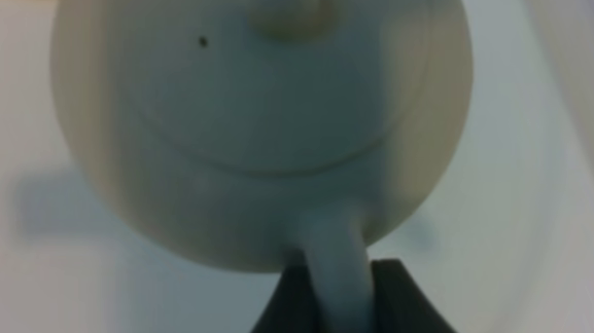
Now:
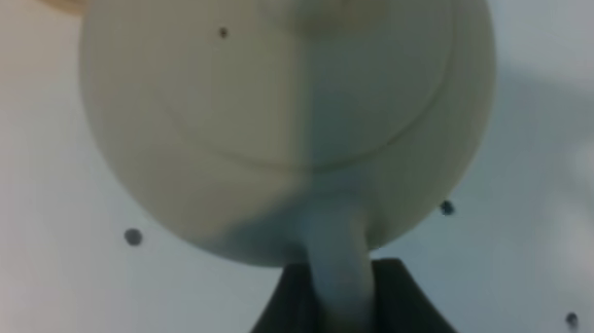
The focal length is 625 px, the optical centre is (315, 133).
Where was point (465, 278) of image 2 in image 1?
out of view
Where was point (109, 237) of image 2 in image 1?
out of view
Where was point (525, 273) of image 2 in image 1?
out of view
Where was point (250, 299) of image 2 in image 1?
[81, 328]
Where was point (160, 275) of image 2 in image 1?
out of view
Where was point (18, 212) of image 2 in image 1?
out of view
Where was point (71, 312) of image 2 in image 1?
out of view
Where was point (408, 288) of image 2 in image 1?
on the gripper
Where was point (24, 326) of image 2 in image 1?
out of view
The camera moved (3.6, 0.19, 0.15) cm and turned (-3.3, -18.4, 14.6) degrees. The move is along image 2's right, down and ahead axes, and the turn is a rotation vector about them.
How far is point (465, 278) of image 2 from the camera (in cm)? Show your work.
Same point in image 1: out of view, so can't triangulate
Depth ≈ 27.5 cm
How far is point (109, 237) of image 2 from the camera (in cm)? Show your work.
Same point in image 1: out of view, so can't triangulate
Depth ≈ 23.2 cm
